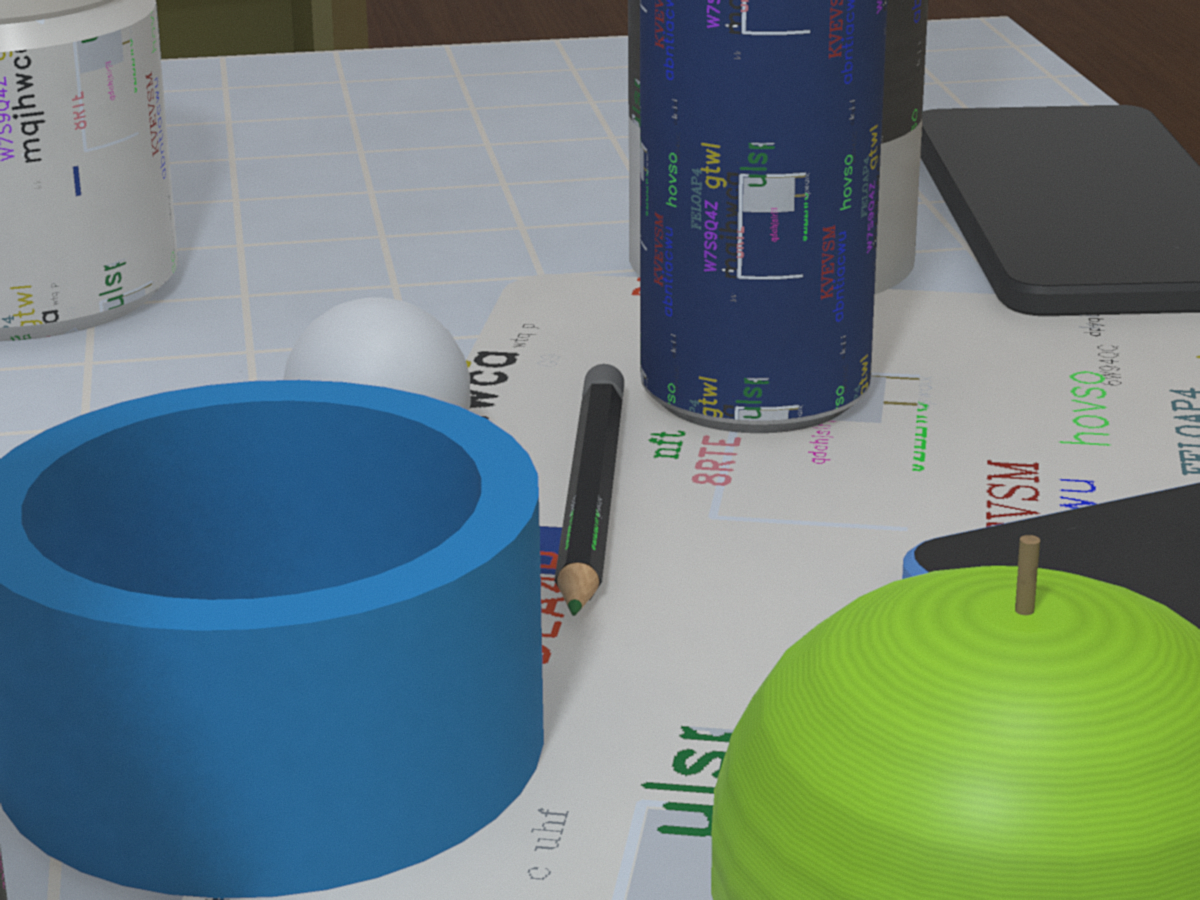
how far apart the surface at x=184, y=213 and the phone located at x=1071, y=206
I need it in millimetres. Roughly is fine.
247 mm
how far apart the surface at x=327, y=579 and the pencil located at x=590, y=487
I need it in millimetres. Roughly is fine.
67 mm
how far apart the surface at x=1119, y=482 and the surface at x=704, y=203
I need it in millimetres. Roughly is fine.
107 mm
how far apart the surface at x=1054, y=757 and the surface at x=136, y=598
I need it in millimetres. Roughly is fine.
148 mm
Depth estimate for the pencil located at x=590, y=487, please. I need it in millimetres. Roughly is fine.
493 mm
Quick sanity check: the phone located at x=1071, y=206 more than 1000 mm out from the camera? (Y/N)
N
